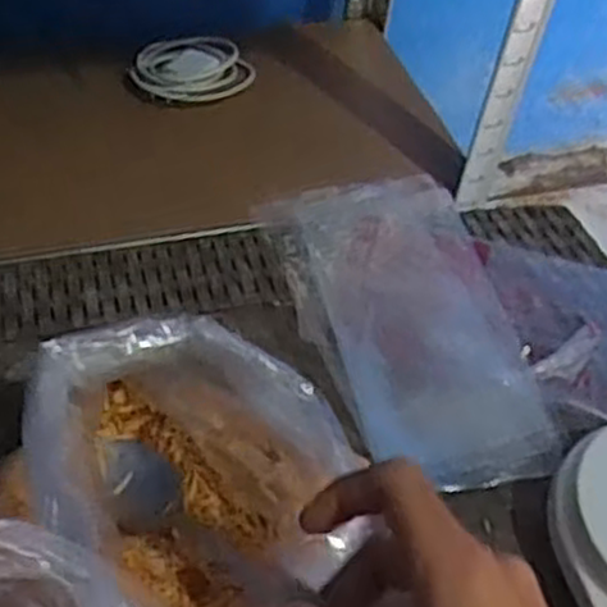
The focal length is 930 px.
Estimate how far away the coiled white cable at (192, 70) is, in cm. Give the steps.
Endpoints: (127, 71), (255, 71)
Real size ≈ 12.6 cm
Size in pixels = 255 - 127 = 128 px
Depth = focal length · real size / size in pixels = 930 · 12.6 / 128 = 91.5 cm
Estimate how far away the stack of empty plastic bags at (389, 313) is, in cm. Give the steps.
Endpoints: (341, 186), (482, 488)
Real size ≈ 18.9 cm
Size in pixels = √((482 - 341)² + (488 - 186)²) = 333 px
Depth = focal length · real size / size in pixels = 930 · 18.9 / 333 = 52.8 cm
